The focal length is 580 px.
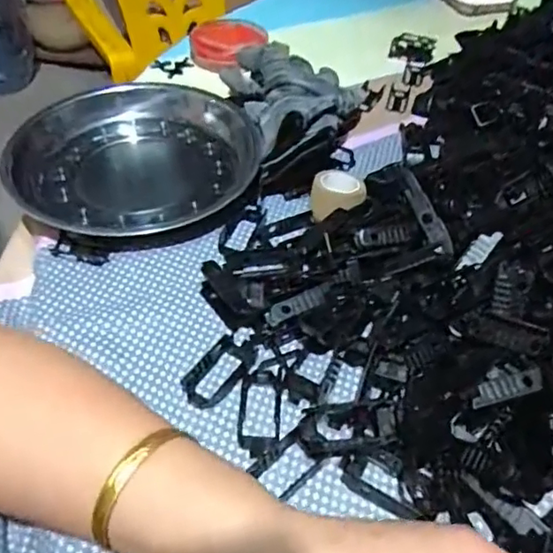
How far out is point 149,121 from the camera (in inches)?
19.68

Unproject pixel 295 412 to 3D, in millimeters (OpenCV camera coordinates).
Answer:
(10, 73, 316)

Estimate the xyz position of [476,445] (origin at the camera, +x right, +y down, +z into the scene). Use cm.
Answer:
(9.7, 8.2, 28.2)

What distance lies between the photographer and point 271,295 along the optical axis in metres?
0.350

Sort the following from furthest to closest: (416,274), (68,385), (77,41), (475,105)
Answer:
(77,41), (475,105), (416,274), (68,385)

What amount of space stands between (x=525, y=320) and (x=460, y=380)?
0.183 ft

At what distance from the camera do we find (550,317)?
1.059 ft

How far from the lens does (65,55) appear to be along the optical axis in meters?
2.329

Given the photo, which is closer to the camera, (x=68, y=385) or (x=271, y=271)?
(x=68, y=385)

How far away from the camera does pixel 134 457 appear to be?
238mm

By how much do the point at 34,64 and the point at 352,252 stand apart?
2409 millimetres

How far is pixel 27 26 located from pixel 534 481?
2.433 metres

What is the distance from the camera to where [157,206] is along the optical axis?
0.432m

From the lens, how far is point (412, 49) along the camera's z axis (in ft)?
2.016

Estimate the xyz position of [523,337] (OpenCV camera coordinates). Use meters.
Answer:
(0.136, 0.033, 0.320)

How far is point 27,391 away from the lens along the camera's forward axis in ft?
0.863

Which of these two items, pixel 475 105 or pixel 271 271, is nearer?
pixel 271 271

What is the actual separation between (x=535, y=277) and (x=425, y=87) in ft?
0.958

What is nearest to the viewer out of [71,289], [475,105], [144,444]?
[144,444]

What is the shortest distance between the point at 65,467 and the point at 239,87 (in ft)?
1.204

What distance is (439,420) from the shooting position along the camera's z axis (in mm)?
292

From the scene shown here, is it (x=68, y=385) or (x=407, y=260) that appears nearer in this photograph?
(x=68, y=385)

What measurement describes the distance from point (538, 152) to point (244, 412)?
11.61 inches
